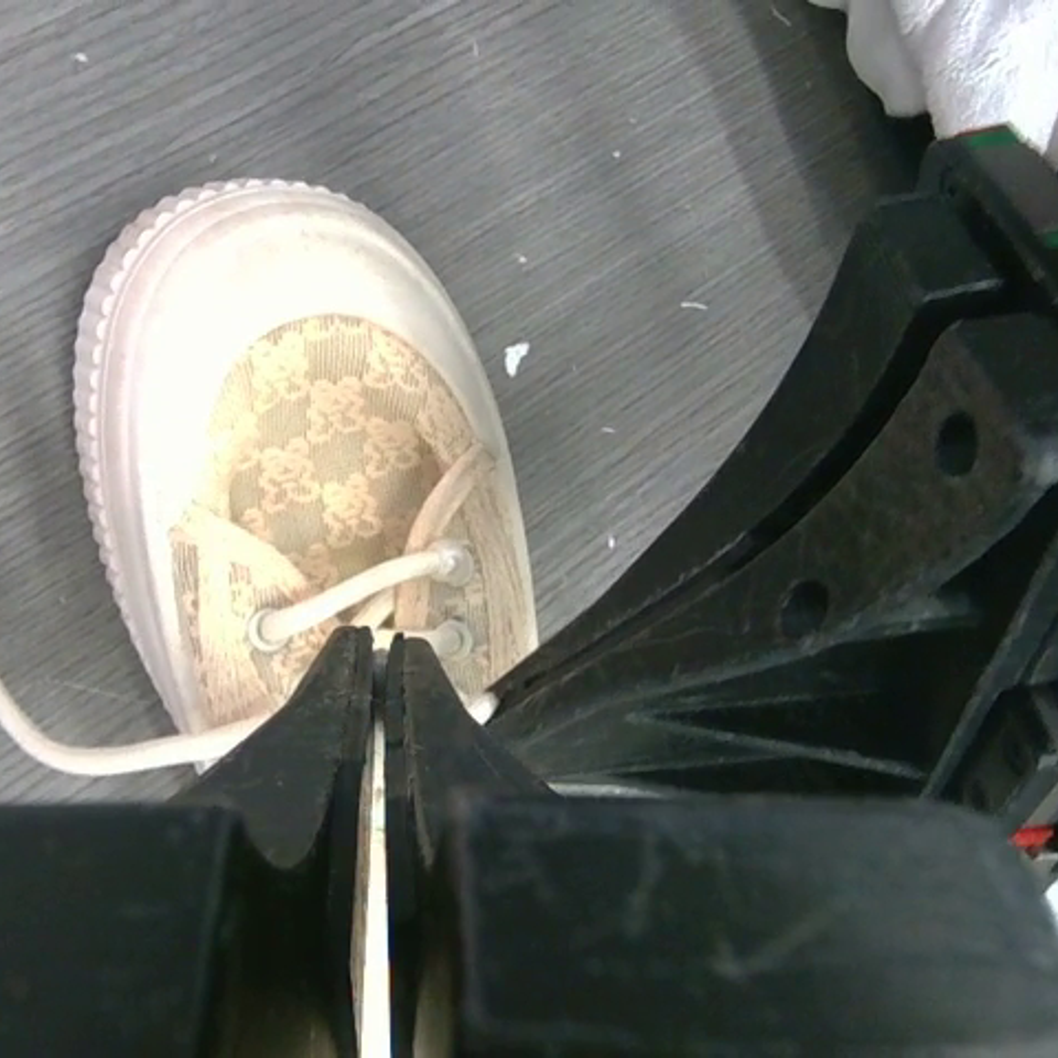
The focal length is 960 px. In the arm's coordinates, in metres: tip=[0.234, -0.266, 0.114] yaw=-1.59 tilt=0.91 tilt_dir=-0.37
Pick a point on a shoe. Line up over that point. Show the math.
Shoe: pixel (303, 497)
Where the gripper would land: (282, 614)
Error right in the picture ≈ 0.011 m
Error up in the picture ≈ 0.024 m
Picture right, in the arm's axes = (cos(yaw), sin(yaw)) = (cos(-1.59), sin(-1.59)) = (-0.019, -1.000)
Picture up, in the arm's axes = (-sin(yaw), cos(yaw)) = (1.000, -0.019)
Move = error right × picture right + error up × picture up = 0.011 × (-0.019, -1.000) + 0.024 × (1.000, -0.019) = (0.024, -0.011) m
New position = tip + move = (0.234, -0.266) + (0.024, -0.011) = (0.258, -0.277) m
Length of the move = √(0.024² + (-0.011)²) = 0.026 m
Lined up before moving (within 0.02 m)? 0.026 ≥ 0.02, so no
